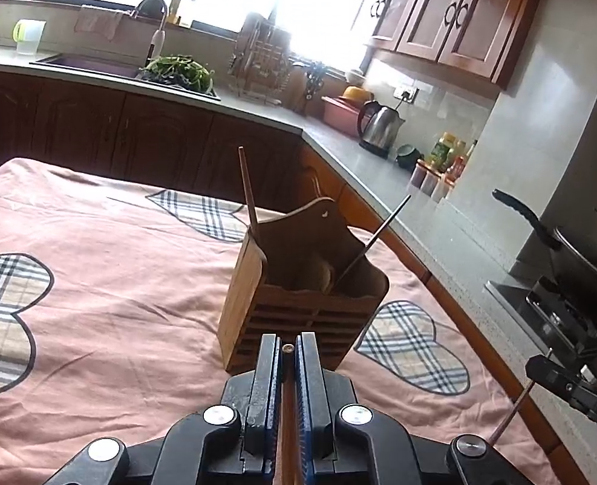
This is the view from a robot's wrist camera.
Operator: depth from camera for the wooden utensil holder at (302, 303)
Measure in cm. Reply in plain English.
Robot: It's 35.7 cm away.
Operator: What's the range from the camera to the pink cloth at (91, 276) in cm? Reply in plain English.
Robot: The depth is 40.4 cm.
Operator: depth from camera for point (503, 326)
Measure in cm. Reply in plain English.
Robot: Close to 60.5 cm.
